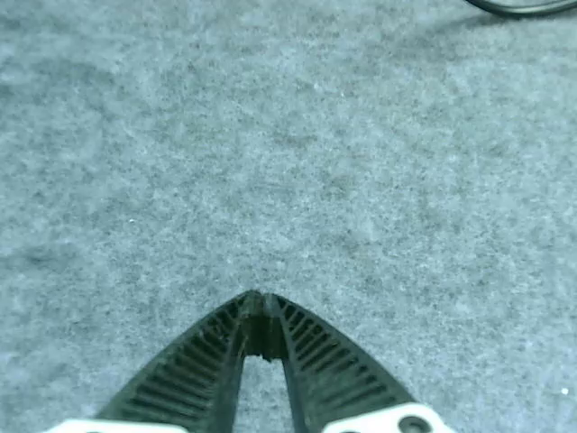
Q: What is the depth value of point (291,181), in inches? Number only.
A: 6.1
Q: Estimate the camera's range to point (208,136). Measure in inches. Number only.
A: 6.2
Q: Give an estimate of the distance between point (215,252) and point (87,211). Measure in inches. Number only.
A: 1.9
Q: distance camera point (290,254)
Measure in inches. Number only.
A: 5.9
